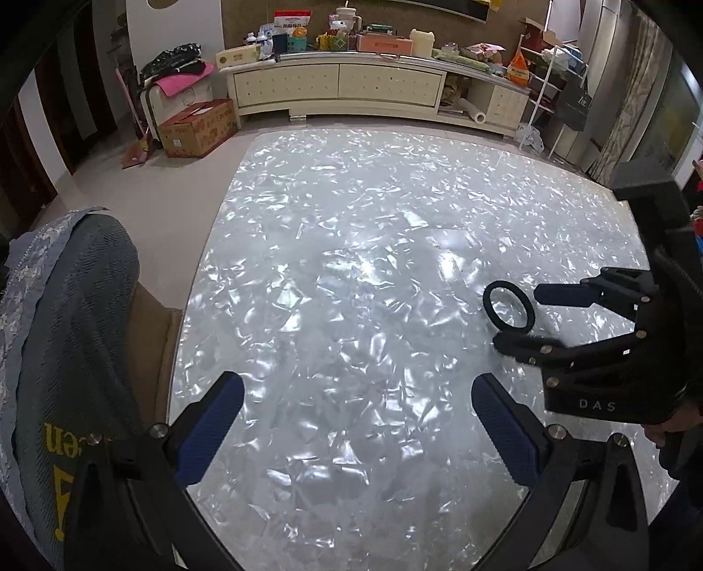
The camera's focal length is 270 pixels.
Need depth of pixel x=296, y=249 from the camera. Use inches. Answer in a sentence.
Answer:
The camera sees pixel x=296, y=249 at a depth of 8.2 inches.
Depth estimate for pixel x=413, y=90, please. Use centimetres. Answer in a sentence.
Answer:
The distance between the lens and pixel x=413, y=90 is 110.3 centimetres.
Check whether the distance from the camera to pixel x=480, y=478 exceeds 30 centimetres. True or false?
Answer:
False
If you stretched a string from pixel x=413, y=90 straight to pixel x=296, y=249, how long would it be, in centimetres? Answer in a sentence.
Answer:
The actual distance between pixel x=413, y=90 and pixel x=296, y=249 is close to 142.2 centimetres.
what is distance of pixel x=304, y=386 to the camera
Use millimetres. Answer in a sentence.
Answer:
Relative to the camera, pixel x=304, y=386 sits at a depth of 154 millimetres.
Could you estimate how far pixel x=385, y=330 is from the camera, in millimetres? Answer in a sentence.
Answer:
The depth of pixel x=385, y=330 is 177 millimetres.
